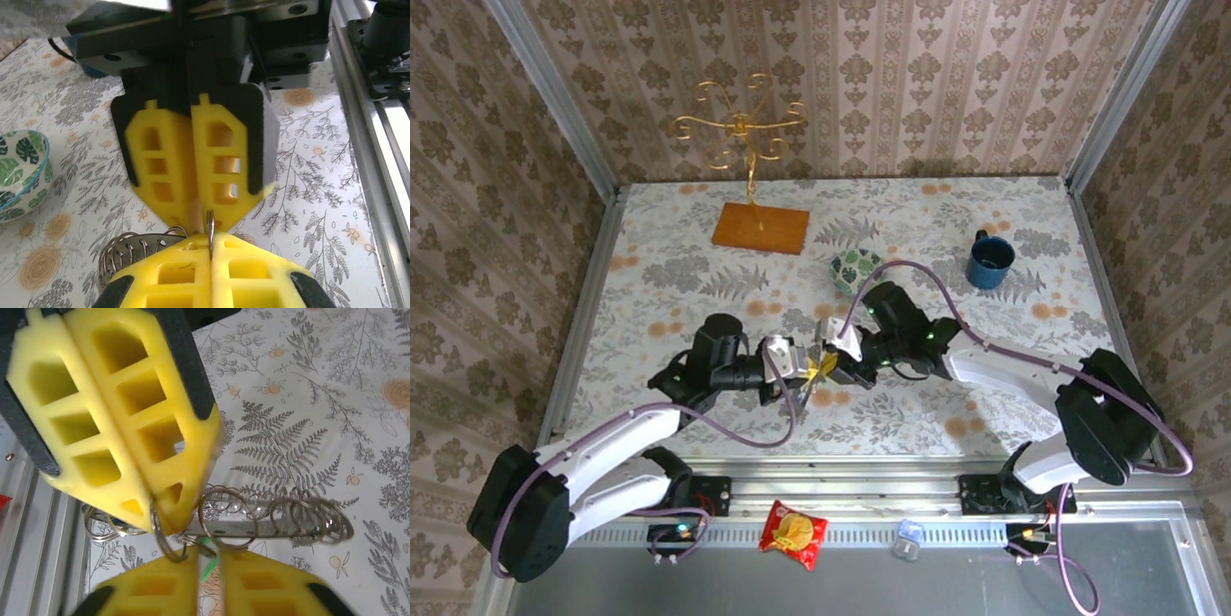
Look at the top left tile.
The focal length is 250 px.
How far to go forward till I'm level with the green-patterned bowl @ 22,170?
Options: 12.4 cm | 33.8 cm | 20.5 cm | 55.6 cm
20.5 cm
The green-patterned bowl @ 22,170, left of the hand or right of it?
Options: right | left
left
